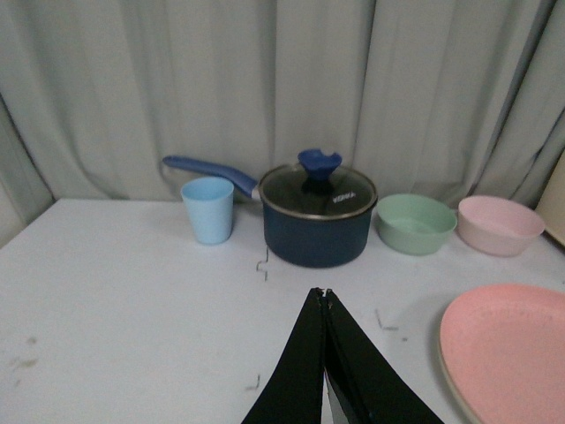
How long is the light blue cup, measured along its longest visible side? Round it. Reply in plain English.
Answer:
Along its longest axis, the light blue cup measures 10 centimetres.
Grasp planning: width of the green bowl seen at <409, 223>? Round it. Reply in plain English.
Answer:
The width across the green bowl seen at <409, 223> works out to 12 centimetres.
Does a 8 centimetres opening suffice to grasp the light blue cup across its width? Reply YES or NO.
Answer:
YES
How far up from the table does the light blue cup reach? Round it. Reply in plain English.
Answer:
As it sits, the light blue cup is 8 centimetres tall.
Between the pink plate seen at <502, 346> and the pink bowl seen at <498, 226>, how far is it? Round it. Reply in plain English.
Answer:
The segment joining the pink bowl seen at <498, 226> and the pink plate seen at <502, 346> has a length of 27 centimetres.
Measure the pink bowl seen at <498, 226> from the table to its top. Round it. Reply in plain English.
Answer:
The pink bowl seen at <498, 226> stands 4 centimetres high.
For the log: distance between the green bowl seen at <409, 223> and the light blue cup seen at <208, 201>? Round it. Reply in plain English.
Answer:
The 3D distance between the green bowl seen at <409, 223> and the light blue cup seen at <208, 201> comes to 33 centimetres.
